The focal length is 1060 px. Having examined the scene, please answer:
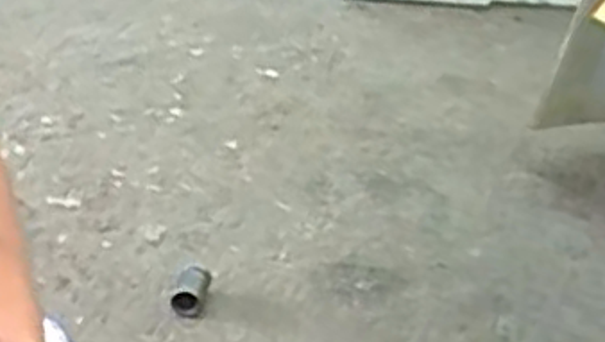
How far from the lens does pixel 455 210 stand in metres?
1.004

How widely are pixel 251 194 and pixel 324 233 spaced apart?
8.7 centimetres

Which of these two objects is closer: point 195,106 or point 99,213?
point 99,213

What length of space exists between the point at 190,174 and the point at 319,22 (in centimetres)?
46.2

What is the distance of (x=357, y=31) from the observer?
1.392 metres

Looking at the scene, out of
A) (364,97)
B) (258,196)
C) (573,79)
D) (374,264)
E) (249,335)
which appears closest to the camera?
(249,335)

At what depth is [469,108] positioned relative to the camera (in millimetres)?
1249

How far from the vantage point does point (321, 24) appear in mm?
1404

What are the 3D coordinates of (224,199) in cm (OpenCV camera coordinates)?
(-7.2, 2.6, 98.1)

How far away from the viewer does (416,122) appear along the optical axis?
1176 millimetres

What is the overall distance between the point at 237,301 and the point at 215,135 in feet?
0.854

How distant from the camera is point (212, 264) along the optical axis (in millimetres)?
909

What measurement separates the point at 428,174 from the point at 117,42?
16.90 inches

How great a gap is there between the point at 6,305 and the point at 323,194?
0.649 m

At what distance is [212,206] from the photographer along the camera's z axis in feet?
3.176

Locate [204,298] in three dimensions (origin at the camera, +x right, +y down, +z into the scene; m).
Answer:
(-0.077, 0.101, 0.839)

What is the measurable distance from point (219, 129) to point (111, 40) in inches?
10.77

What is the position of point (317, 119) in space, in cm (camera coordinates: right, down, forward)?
(1.7, -5.7, 116.5)

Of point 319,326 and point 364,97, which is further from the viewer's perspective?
point 364,97

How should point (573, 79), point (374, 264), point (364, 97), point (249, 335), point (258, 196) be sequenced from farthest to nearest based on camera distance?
1. point (364, 97)
2. point (573, 79)
3. point (258, 196)
4. point (374, 264)
5. point (249, 335)

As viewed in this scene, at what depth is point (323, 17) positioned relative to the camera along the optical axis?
1425 mm

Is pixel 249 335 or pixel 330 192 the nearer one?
pixel 249 335

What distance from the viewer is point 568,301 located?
90.0 centimetres
